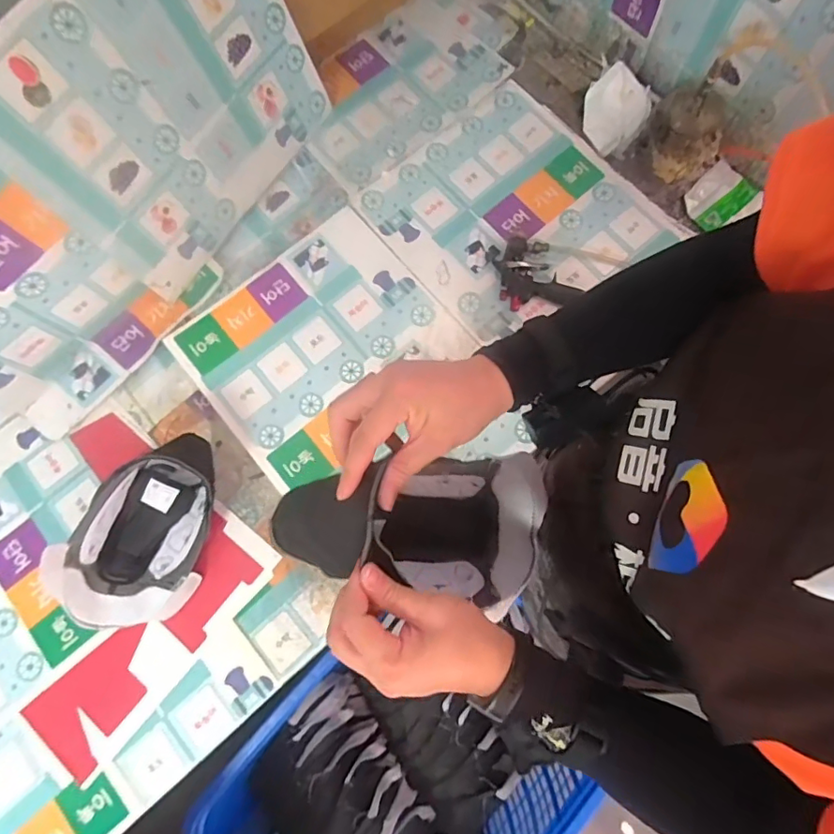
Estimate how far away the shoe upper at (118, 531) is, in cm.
76.2
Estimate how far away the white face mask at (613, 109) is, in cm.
92.7
